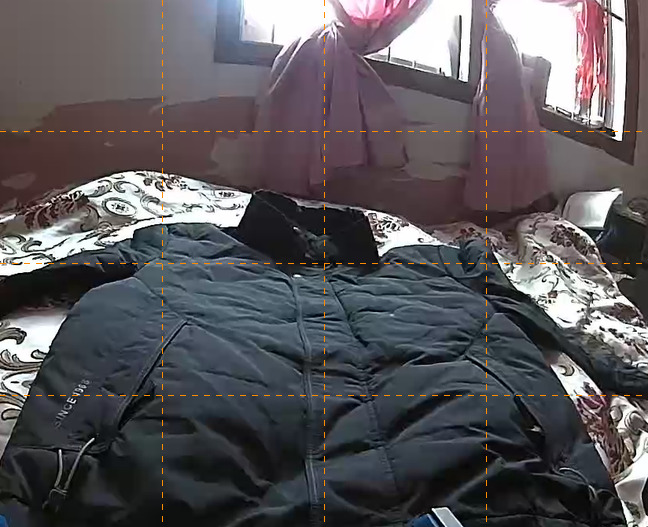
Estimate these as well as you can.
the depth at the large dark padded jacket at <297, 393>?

Roughly 39.0cm.

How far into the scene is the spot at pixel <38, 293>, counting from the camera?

Roughly 46.0cm.

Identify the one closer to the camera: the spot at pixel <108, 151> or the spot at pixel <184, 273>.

The spot at pixel <184, 273>.

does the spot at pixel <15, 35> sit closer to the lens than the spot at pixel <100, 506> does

No.

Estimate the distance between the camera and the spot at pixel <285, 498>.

Roughly 28.7cm.

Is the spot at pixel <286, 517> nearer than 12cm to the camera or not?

No.

